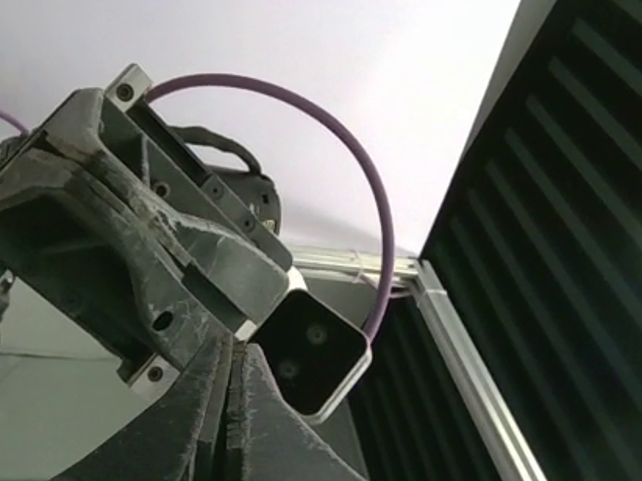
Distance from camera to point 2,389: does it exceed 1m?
Yep.
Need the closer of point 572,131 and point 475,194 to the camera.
Point 572,131.
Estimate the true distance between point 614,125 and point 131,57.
2.27m.
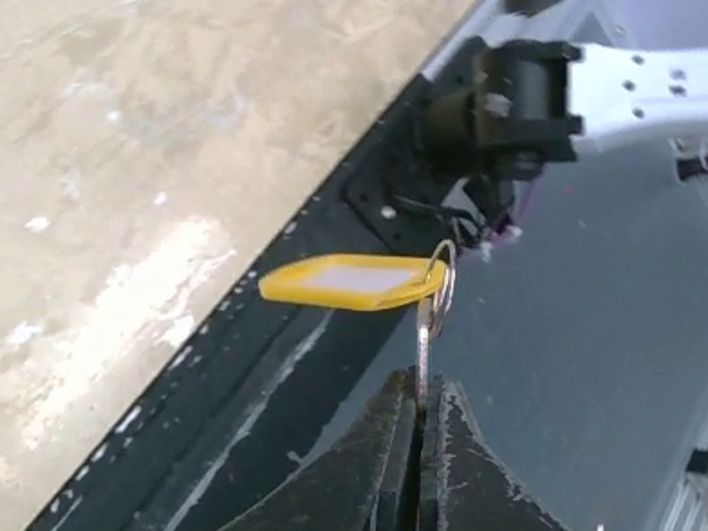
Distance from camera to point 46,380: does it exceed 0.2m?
Yep.
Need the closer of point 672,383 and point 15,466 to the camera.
Point 15,466.
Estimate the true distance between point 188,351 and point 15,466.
0.11m.
